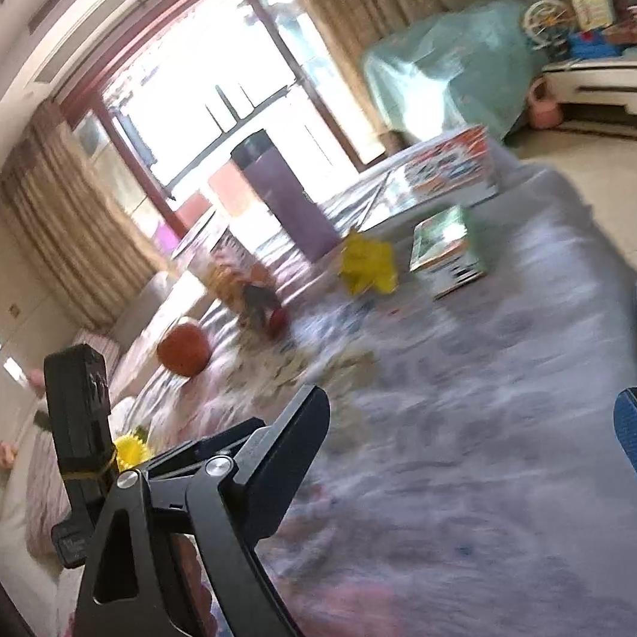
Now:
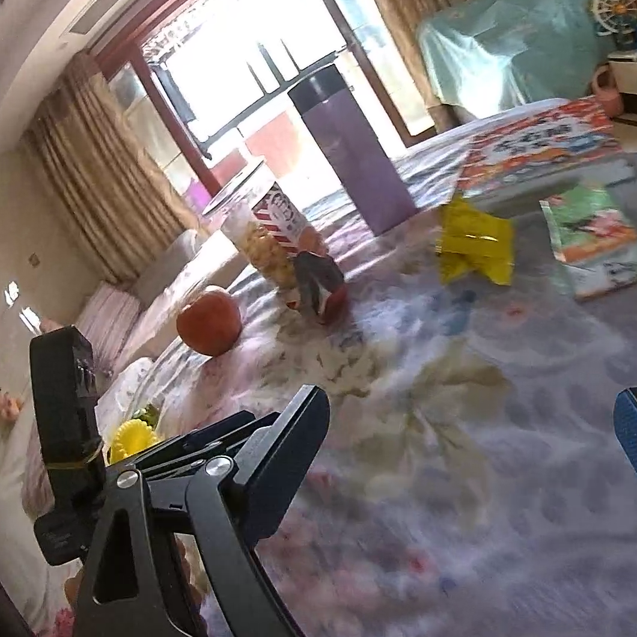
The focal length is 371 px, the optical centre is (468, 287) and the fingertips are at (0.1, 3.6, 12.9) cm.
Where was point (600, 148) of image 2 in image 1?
[470, 173]
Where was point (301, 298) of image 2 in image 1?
[251, 320]
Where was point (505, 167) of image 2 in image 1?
[399, 198]
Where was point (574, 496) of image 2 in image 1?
[416, 435]
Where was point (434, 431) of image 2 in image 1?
[334, 401]
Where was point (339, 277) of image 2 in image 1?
[279, 300]
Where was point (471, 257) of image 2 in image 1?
[365, 274]
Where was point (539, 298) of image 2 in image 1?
[411, 300]
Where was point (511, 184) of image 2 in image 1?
[398, 213]
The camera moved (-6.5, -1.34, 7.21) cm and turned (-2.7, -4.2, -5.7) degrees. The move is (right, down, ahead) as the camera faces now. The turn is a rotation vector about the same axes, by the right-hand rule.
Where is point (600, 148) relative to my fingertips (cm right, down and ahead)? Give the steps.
Match in image 1: (470, 173)
Lens distortion: too large to triangulate
Estimated depth ≈ 26.2 cm
Right of the camera ≈ 10.2 cm
Down from the camera ≈ -10.9 cm
From the fingertips = (right, down, depth) − fingertips = (10.2, -10.9, 26.2) − (0.1, 3.6, 12.9) = (10.1, -14.5, 13.3) cm
Would closing now pinch that exact spot? no
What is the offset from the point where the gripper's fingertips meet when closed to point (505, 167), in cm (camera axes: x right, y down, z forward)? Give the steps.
Match in image 1: (399, 198)
Lens distortion: small
With the camera's turn undone = (399, 198) rotated by (2.7, 4.2, 5.7) degrees = (436, 175)
Shift in x = 436 − 505 = -69 px
Pixels from centre = 436 − 468 = -32 px
Depth = (focal length × move right − pixels from centre × move ahead) / shift = (371 × (-6.5) − (-32) × 7.21) / (-69) = (-2411.5 − (-230.72)) / (-69) = -2180.78 / (-69) = 31.6 cm
Right of the camera ≈ 3.2 cm
Down from the camera ≈ -10.7 cm
From the fingertips = (right, down, depth) − fingertips = (3.2, -10.7, 31.6) − (0.1, 3.6, 12.9) = (3.1, -14.3, 18.7) cm
Would closing now pinch that exact spot? no
